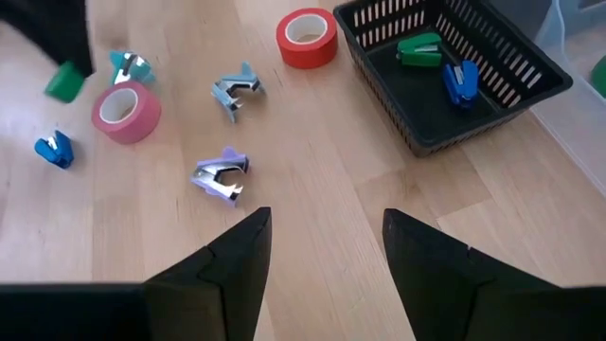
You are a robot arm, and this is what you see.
I'd like the distance from the camera to the pink tape roll at (125, 110).
32.2 centimeters
Estimate the camera's range to the blue stapler at (462, 82).
26.2 centimeters
camera to pixel (122, 42) distance pls
39.0 centimeters
Now determine: pixel (195, 116) or pixel (367, 235), which is farther from the camera?
Pixel (195, 116)
How much more depth does pixel (16, 117) have than pixel (361, 183)?
10.8 centimeters
Let me know the depth of pixel (421, 205).
24.0 centimeters
What depth does the camera see pixel (60, 267) at?
27.0 centimeters
Measure how far the pink tape roll at (125, 110) and the blue stapler at (462, 82) are from each other.
32.9 centimeters
